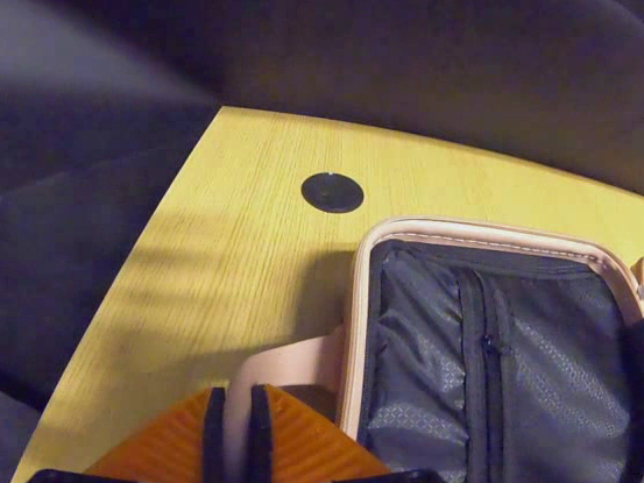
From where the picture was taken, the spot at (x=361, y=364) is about fourteen centimetres away.
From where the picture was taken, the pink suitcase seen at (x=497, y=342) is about eighteen centimetres away.
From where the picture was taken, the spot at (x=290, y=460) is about nine centimetres away.
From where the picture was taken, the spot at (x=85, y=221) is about thirty-six centimetres away.
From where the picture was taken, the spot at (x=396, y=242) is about twenty centimetres away.
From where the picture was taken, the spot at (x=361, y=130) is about forty centimetres away.
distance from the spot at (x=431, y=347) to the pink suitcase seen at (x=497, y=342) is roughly four centimetres
